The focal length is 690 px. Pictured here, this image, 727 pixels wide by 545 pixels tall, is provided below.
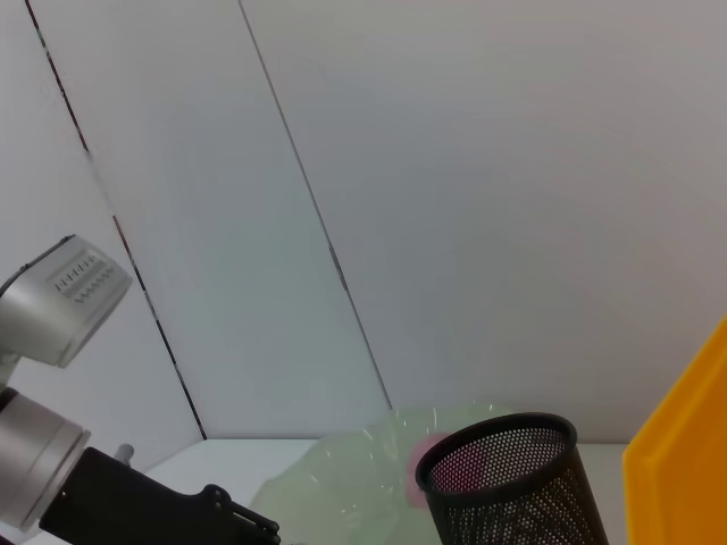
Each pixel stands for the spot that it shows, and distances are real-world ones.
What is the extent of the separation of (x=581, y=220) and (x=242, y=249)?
41.6cm

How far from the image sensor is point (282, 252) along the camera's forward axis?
739 mm

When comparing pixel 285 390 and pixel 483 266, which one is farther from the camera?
pixel 285 390

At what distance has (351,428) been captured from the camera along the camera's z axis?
0.763 meters

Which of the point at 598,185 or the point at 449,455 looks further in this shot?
the point at 598,185

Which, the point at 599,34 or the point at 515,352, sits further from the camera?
the point at 515,352

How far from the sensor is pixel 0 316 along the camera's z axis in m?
0.355

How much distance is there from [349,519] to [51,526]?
0.245m

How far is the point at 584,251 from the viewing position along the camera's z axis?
0.504 meters

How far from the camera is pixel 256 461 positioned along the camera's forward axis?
822mm

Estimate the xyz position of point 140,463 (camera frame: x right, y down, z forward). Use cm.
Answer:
(-31.5, 26.1, 94.8)

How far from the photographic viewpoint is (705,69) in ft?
1.349

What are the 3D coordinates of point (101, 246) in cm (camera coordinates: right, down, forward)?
(-36.6, -3.6, 94.2)

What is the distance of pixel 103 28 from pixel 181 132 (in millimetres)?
163

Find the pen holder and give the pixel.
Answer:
(506, 478)

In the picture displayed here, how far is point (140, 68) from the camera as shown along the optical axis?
0.796 meters

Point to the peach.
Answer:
(414, 474)

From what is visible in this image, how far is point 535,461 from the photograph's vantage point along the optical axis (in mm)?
369

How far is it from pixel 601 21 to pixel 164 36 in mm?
488
